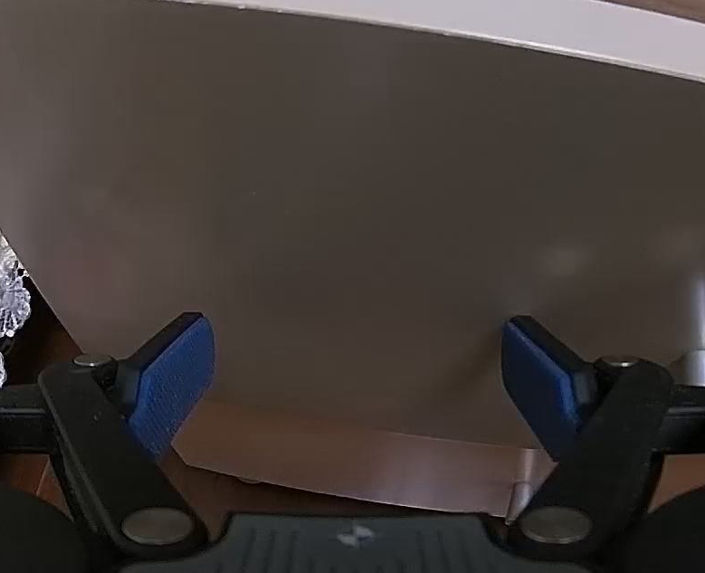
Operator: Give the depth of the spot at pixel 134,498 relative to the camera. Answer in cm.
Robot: 6.8 cm
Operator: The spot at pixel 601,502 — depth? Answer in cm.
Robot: 6.7 cm
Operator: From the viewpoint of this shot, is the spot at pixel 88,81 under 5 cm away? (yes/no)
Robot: No
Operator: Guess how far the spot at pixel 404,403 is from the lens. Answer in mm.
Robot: 167 mm
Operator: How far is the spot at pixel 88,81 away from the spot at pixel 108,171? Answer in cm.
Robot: 2.0 cm
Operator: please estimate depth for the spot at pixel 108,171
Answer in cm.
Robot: 11.1 cm
